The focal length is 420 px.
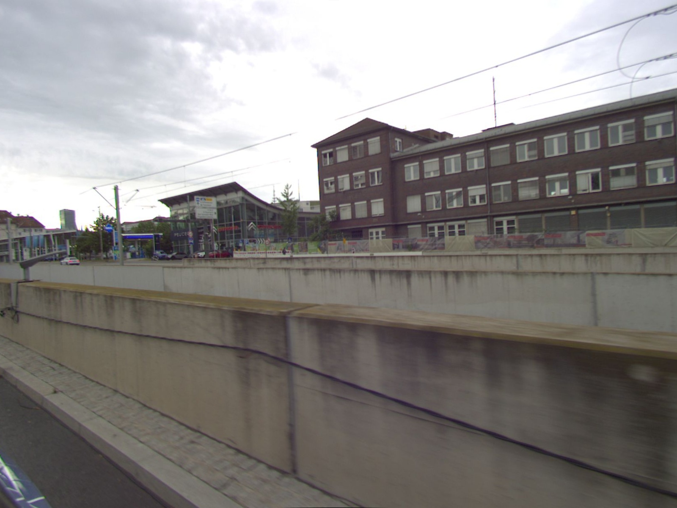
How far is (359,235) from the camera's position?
60.2m

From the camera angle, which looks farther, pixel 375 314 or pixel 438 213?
pixel 438 213

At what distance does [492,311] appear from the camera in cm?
1117

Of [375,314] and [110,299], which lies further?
[110,299]

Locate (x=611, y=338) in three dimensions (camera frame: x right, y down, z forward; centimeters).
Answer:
(609, 182, 946)

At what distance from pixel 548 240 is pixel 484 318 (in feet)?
102

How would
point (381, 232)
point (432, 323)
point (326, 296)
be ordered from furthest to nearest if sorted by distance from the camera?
point (381, 232) → point (326, 296) → point (432, 323)

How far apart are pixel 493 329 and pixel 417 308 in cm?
229

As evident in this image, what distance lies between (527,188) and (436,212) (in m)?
10.2

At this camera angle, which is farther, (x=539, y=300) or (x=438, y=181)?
(x=438, y=181)

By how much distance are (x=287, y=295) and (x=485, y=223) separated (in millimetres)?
34736

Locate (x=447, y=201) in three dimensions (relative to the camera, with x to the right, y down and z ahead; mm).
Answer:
(12512, -5906, 48696)

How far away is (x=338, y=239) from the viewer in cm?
5681

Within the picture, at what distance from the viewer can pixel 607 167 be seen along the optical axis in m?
38.3

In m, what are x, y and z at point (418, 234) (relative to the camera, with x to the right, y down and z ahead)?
(9.67, -2.32, 51.34)

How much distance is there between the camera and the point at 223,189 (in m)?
72.2

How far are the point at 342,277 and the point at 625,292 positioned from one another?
8.10m

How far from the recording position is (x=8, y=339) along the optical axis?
7.20m

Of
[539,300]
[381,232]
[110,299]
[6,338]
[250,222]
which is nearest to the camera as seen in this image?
[6,338]

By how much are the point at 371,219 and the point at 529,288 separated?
44126 millimetres

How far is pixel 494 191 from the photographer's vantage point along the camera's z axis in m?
45.1

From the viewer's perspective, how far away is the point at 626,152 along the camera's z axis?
3737cm

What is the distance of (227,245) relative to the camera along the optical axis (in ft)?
243
